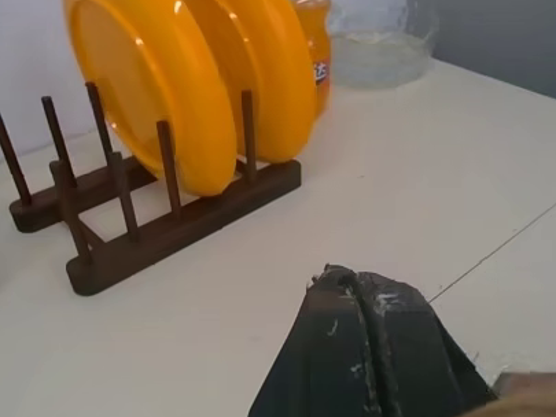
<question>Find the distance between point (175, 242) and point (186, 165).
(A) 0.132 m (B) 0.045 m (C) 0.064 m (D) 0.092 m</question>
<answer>C</answer>
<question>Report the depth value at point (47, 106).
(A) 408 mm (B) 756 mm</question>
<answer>A</answer>
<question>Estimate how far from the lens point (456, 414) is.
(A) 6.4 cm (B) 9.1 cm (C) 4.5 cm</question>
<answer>A</answer>
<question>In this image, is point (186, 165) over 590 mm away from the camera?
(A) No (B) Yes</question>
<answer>A</answer>
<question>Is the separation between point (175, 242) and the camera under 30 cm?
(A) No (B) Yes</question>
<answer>A</answer>
